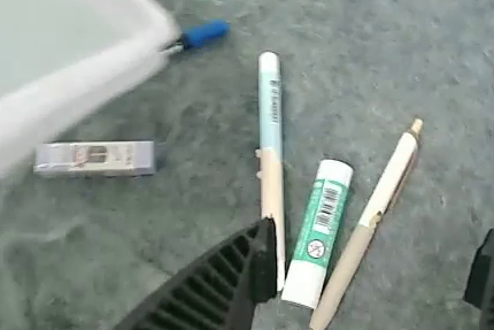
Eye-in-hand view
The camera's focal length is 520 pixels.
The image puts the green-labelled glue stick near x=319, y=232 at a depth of 12 inches.
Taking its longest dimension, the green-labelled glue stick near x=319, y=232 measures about 3 inches.
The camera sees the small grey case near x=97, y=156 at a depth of 11 inches.
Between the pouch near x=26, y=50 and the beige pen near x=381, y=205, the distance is 9 inches.
